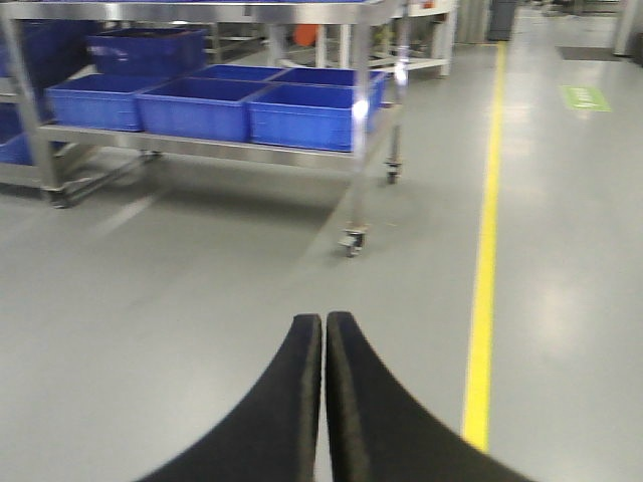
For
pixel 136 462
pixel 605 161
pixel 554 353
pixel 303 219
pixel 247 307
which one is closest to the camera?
pixel 136 462

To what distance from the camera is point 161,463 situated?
1139 millimetres

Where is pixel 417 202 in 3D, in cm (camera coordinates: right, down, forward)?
(44.9, -10.5, 229.4)

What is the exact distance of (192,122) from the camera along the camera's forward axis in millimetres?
1975

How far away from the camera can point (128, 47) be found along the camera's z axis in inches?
91.43

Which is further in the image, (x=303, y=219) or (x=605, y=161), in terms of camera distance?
(x=605, y=161)

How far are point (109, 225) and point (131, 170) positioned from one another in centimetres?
64.3

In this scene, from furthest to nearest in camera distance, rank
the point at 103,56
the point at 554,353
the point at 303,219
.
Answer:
1. the point at 103,56
2. the point at 303,219
3. the point at 554,353

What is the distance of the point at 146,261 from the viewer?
191.7 centimetres

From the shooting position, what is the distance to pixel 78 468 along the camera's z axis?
113.6cm

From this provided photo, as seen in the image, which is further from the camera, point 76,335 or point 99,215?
point 99,215

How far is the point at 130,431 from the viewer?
4.015 ft

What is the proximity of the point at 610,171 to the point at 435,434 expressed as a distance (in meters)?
2.905

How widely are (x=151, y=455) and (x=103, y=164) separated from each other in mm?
2046

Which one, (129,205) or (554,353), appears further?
(129,205)

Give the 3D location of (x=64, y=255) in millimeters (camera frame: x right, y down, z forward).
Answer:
(-1001, 120, 1970)

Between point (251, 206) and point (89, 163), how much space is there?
1115mm

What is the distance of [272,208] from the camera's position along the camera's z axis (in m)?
2.311

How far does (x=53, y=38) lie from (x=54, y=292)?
1224 millimetres

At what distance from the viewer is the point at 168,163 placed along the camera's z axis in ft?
9.347

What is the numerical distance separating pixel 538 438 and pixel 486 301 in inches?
18.59

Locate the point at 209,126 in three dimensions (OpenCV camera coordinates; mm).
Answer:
(-433, -389, 1957)

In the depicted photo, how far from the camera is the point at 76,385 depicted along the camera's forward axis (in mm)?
1362
